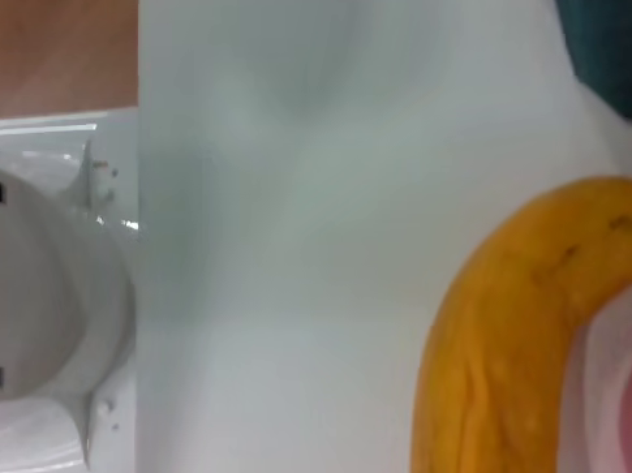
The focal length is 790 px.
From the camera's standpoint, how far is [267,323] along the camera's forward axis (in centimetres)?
26.7

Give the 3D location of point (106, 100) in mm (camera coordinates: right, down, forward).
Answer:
(-299, -194, 1123)

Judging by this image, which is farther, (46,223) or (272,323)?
(46,223)

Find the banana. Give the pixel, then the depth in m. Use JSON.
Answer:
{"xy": [503, 365], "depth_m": 0.210}

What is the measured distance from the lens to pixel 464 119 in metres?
0.265

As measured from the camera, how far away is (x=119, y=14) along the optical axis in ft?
3.718

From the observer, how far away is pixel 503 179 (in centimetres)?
26.1

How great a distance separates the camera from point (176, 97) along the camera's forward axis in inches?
10.99

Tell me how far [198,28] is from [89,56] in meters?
0.916

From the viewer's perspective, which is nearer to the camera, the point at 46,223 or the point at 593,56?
the point at 593,56

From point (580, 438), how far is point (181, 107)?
170 millimetres

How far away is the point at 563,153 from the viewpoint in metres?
0.259

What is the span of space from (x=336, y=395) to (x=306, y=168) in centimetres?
7.7

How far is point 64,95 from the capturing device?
1.131 meters

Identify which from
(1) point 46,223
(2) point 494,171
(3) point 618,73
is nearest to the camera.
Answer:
(3) point 618,73

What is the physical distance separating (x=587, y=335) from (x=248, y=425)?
11.2 centimetres

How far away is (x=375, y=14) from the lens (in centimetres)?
27.2

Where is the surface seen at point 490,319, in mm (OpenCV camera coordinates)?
(47, 22, 213)
